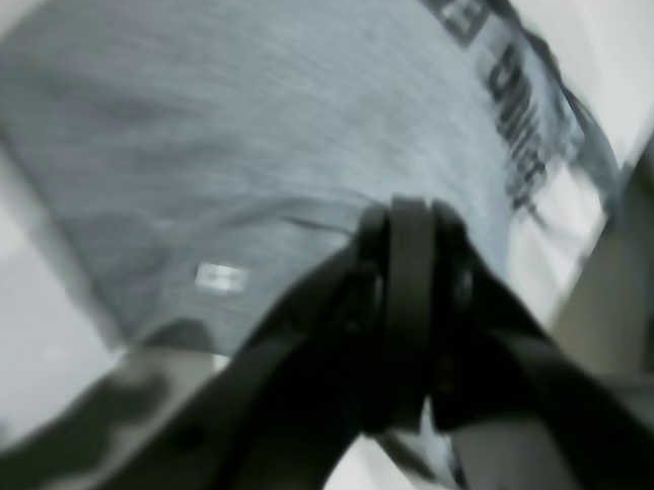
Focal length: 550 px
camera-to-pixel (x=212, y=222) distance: 24.4 centimeters
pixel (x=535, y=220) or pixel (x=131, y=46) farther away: pixel (x=535, y=220)
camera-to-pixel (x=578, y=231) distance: 40.7 centimeters
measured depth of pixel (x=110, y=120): 23.0 centimeters
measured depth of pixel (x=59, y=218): 21.5 centimeters
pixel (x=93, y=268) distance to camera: 21.8 centimeters
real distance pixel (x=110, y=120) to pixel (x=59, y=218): 4.4 centimeters
